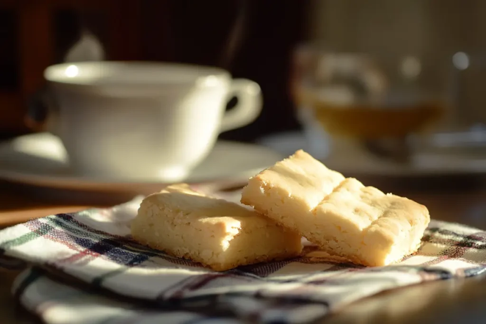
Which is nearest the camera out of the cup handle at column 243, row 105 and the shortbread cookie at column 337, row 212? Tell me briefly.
The shortbread cookie, I think.

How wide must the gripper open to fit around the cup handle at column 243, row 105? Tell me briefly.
roughly 1.9 cm

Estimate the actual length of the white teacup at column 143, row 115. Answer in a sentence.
I make the white teacup at column 143, row 115 about 10.7 cm.

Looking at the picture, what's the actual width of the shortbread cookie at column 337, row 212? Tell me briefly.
Something like 2.9 cm.

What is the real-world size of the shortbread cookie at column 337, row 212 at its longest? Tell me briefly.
About 6.8 cm.

